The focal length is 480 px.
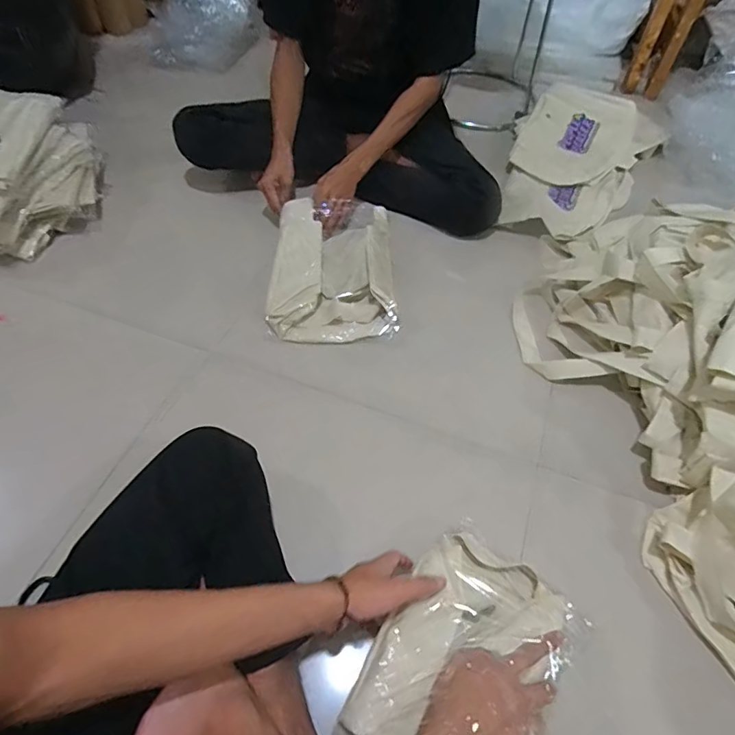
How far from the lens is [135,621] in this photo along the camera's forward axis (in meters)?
0.383

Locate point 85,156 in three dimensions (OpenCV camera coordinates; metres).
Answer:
(-0.596, -0.446, 1.012)

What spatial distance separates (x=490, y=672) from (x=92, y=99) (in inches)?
65.51

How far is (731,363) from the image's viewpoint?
616 millimetres

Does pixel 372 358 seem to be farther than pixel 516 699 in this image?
Yes

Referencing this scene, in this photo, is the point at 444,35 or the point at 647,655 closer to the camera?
the point at 647,655

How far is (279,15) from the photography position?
0.970 m

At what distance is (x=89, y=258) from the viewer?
1004mm

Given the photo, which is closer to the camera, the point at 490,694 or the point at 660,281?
the point at 490,694

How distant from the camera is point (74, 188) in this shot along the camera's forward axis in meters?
0.976

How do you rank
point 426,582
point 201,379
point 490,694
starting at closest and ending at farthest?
point 490,694, point 426,582, point 201,379

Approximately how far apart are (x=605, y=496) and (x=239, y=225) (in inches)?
36.46

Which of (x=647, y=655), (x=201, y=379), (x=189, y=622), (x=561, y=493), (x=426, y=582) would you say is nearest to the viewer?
(x=189, y=622)

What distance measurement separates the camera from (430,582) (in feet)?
1.741

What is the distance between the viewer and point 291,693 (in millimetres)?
535

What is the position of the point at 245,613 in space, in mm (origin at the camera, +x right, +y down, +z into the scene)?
(-110, 222, 433)

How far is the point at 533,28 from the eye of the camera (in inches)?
51.21

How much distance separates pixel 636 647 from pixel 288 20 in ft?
3.991

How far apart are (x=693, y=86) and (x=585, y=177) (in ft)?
1.298

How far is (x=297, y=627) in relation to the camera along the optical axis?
462 millimetres

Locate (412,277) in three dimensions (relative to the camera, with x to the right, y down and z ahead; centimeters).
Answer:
(9.1, -18.2, 96.9)

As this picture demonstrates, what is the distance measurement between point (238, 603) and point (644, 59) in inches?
65.56

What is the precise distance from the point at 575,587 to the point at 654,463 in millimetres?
219
